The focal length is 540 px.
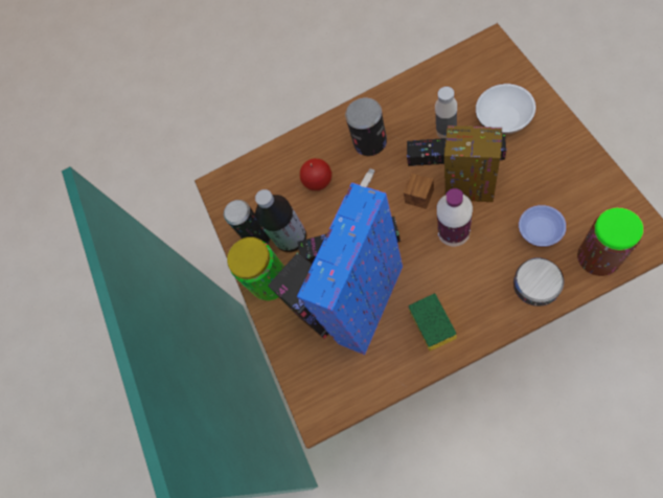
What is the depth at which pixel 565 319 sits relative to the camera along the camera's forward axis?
1681 mm

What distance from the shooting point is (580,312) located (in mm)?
1679

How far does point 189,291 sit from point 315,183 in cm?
50.3

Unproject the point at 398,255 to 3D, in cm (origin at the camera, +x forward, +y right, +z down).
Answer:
(99.3, 12.6, 1.3)

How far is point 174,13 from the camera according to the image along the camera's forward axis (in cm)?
258.0

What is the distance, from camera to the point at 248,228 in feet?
3.426

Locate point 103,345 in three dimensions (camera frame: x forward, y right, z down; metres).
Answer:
(1.982, -0.839, 0.356)

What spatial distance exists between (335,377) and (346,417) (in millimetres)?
78

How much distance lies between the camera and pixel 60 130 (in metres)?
2.440

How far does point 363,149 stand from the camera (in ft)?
3.747

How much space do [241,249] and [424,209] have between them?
0.380 meters

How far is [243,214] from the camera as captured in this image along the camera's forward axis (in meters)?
1.019

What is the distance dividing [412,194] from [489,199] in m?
0.154

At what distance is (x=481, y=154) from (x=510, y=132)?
200 mm

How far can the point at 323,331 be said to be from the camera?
1.001 meters

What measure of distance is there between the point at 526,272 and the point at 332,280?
1.367 feet

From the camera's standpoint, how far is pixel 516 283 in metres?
0.965

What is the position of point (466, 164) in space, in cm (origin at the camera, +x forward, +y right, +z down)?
(95.7, 24.2, -15.0)
